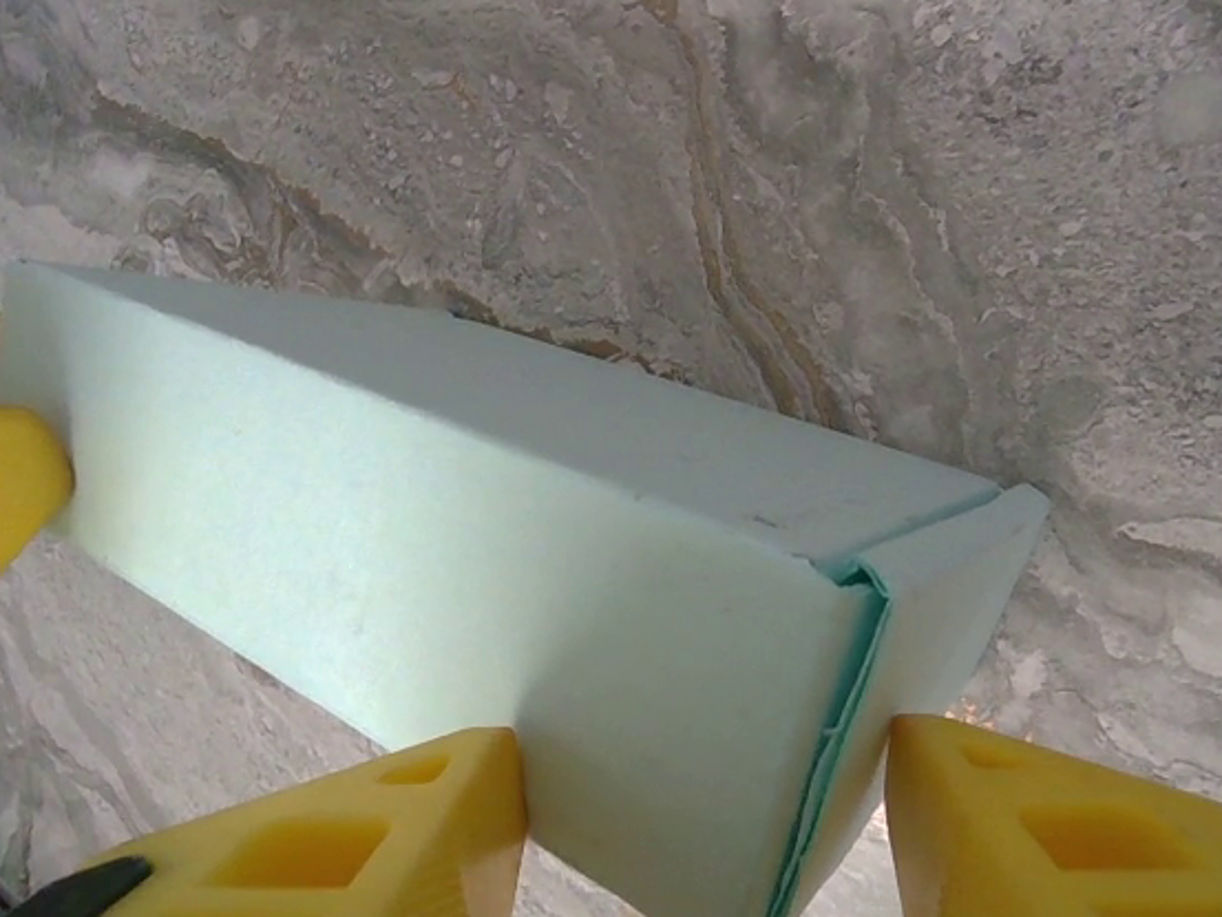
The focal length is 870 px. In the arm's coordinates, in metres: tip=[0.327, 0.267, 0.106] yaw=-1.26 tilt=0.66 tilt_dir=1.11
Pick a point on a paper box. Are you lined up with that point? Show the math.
Paper box: at (445, 522)
Where the gripper would land, going straight down: (706, 763)
Error right in the image ~ -0.025 m
Error up in the image ~ 0.027 m
Image right, in the arm's axes = (cos(yaw), sin(yaw)) = (cos(-1.26), sin(-1.26)) = (0.306, -0.952)
Image up, in the arm's axes = (-sin(yaw), cos(yaw)) = (0.952, 0.306)
Move = error right * image right + error up * image up = -0.025 * (0.306, -0.952) + 0.027 * (0.952, 0.306) = (0.018, 0.032) m
New position = tip + move = (0.327, 0.267) + (0.018, 0.032) = (0.345, 0.299) m
Distance to move = sqrt(0.018**2 + 0.032**2) = 0.037 m
Lined up (within 0.02 m)? 0.037 >= 0.02, so no
